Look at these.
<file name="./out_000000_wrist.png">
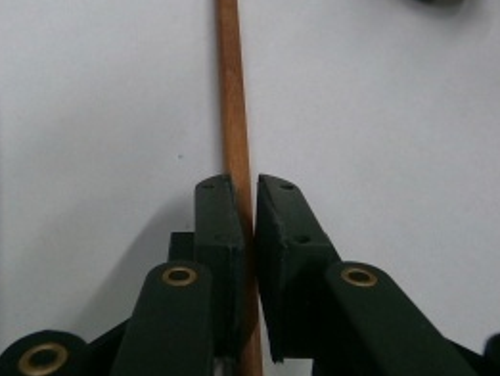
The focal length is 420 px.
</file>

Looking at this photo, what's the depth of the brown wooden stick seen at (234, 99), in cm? 12.9 centimetres
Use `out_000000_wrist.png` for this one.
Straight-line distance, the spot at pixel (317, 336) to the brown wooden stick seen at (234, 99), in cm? 7.8 centimetres
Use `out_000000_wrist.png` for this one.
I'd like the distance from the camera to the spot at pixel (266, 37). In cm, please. 14.6 centimetres
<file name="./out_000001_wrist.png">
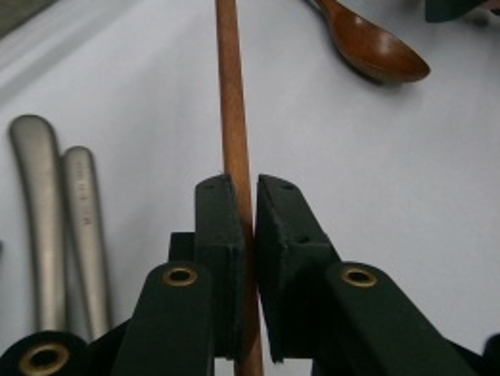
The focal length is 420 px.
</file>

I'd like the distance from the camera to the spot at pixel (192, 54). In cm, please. 21.7 centimetres
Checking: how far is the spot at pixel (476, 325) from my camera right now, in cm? 18.0 centimetres
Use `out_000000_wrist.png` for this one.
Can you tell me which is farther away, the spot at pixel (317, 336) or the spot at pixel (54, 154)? The spot at pixel (54, 154)
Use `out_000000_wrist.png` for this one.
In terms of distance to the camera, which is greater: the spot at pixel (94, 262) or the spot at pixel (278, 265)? The spot at pixel (94, 262)
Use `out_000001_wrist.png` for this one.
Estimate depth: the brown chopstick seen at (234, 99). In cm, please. 12.8 centimetres
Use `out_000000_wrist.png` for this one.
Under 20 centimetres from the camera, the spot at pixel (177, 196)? Yes
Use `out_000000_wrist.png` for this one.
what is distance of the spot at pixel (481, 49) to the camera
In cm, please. 16.9 centimetres
